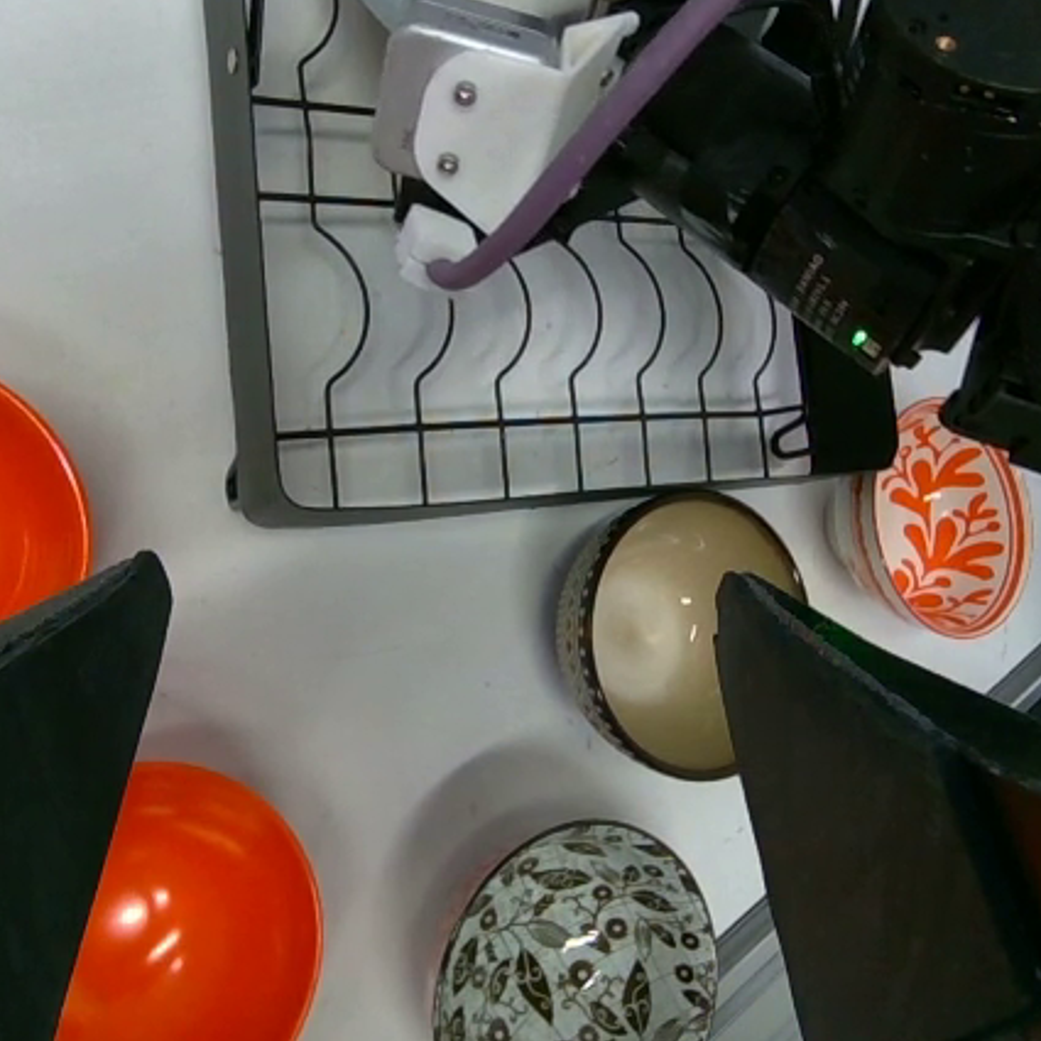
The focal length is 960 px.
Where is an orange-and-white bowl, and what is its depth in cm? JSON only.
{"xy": [934, 535], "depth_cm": 50.0}
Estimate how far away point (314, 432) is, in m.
0.357
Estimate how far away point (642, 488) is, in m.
0.396
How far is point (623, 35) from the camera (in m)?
0.243
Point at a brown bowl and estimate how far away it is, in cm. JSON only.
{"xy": [635, 616], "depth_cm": 41.9}
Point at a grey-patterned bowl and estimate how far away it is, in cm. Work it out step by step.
Location: (581, 951)
Edges: (451, 938), (714, 938)
Apparent size = 714 - 451 = 263 px
Real size ≈ 9.9 cm
Distance = focal length · real size / apparent size = 960 · 9.9 / 263 = 36.1 cm
